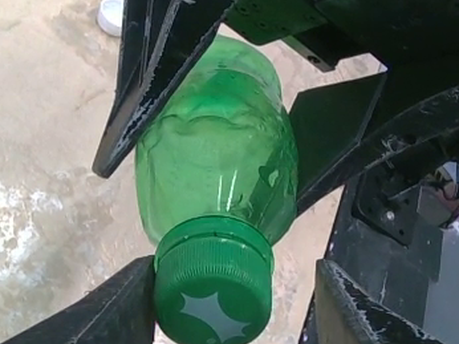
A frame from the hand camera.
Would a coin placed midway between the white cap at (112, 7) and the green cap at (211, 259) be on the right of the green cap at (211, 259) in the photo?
no
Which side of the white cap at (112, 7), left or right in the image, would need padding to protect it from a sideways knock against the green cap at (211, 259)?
right
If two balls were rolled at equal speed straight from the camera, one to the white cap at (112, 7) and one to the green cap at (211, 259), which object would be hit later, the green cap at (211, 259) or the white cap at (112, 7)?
the white cap
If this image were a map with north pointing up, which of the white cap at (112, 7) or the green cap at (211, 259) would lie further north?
the white cap
